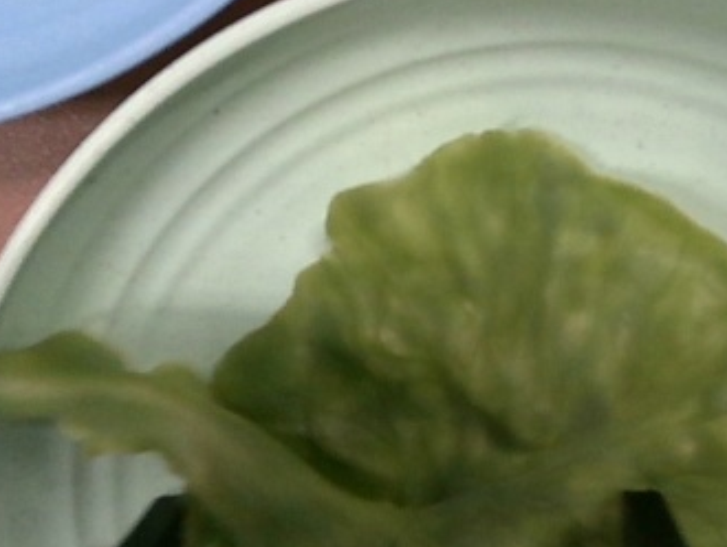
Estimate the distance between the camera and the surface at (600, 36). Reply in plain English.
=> The camera is separated from the surface at (600, 36) by 12.4 cm.
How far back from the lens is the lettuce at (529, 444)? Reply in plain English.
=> The lettuce at (529, 444) lies at roughly 14.5 cm from the camera.
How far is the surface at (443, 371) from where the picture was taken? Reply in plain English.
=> From where the picture was taken, the surface at (443, 371) is about 14.2 cm away.
